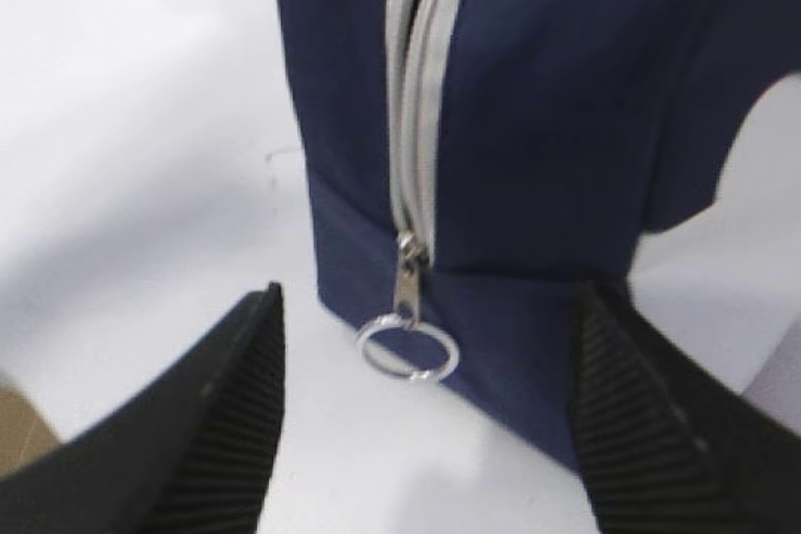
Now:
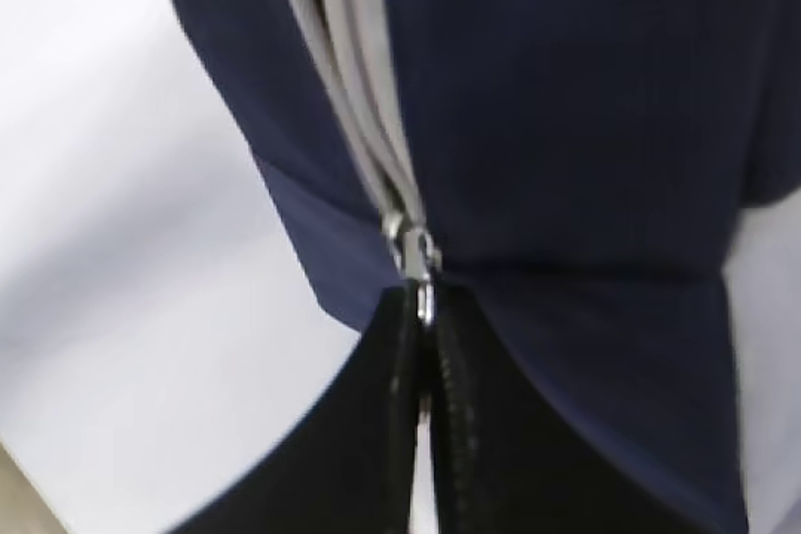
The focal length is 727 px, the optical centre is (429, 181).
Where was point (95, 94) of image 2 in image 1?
[118, 119]
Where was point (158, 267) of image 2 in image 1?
[166, 271]
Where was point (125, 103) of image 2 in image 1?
[145, 130]
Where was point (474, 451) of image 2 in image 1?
on the gripper
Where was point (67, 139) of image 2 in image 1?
[89, 154]
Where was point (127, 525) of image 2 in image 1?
hidden
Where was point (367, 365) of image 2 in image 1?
on the gripper
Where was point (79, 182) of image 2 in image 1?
[98, 192]
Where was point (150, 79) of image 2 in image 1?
[169, 113]
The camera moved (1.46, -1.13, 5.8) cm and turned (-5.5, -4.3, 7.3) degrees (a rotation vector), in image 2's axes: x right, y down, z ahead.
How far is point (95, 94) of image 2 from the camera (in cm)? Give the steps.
In image 1: (118, 119)
Lens distortion: small
With the camera's turn undone = (118, 119) rotated by (5.5, 4.3, -7.3) degrees = (168, 87)
Parallax in x = 168 - 95 = 73 px
Pixels from centre = 168 - 429 = -261 px
Depth = (focal length × move right - pixels from centre × move ahead) / parallax = (727 × 1.46 - (-261) × 5.8) / 73 = (1061.42 - (-1513.8)) / 73 = 2575.22 / 73 = 35.3 cm
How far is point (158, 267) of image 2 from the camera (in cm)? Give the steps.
In image 1: (166, 271)
Lens distortion: small
With the camera's turn undone = (166, 271) rotated by (5.5, 4.3, -7.3) degrees = (237, 228)
Parallax in x = 237 - 158 = 79 px
Pixels from centre = 237 - 429 = -192 px
Depth = (focal length × move right - pixels from centre × move ahead) / parallax = (727 × 1.46 - (-192) × 5.8) / 79 = (1061.42 - (-1113.6)) / 79 = 2175.02 / 79 = 27.5 cm
